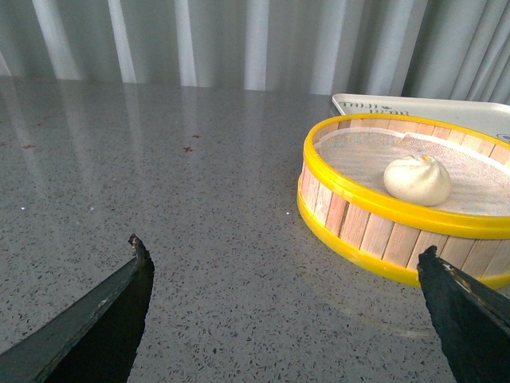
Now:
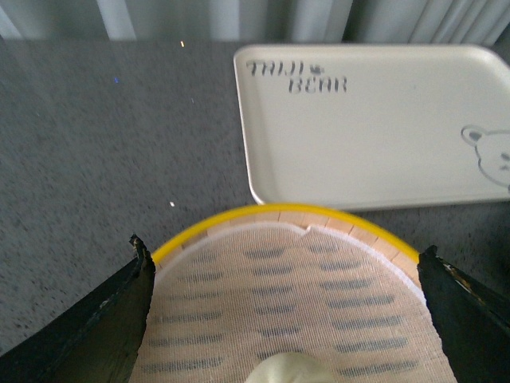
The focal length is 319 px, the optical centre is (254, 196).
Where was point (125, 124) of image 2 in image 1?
[270, 117]
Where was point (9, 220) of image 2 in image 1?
[216, 140]
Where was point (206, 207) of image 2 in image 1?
hidden
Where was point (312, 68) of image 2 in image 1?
[383, 106]
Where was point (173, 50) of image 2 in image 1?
[289, 94]
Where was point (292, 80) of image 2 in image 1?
[371, 110]
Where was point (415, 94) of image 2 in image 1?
[459, 121]
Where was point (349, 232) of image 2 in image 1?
[432, 134]
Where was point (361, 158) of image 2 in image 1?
hidden
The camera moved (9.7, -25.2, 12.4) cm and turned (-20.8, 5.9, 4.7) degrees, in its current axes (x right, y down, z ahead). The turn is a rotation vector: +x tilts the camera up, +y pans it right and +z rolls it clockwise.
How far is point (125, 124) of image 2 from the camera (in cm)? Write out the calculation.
In image 1: (270, 117)
Lens distortion: small
Without the rotation = (270, 117) rotated by (20.8, -5.9, -4.7) degrees = (224, -25)
Shift in y = -25 - 124 = -149 px
Pixels from centre = -25 - 196 = -221 px
Depth = (focal length * move down - pixels from centre * move ahead) / shift = (319 * (-25.2) - (-221) * 12.4) / (-149) = (-8038.8 - (-2740.4)) / (-149) = -5298.4 / (-149) = 35.6 cm
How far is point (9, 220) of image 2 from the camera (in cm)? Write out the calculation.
In image 1: (216, 140)
Lens distortion: small
Without the rotation = (216, 140) rotated by (20.8, -5.9, -4.7) degrees = (163, 9)
Shift in y = 9 - 220 = -211 px
Pixels from centre = 9 - 196 = -187 px
Depth = (focal length * move down - pixels from centre * move ahead) / shift = (319 * (-25.2) - (-187) * 12.4) / (-211) = (-8038.8 - (-2318.8)) / (-211) = -5720 / (-211) = 27.1 cm
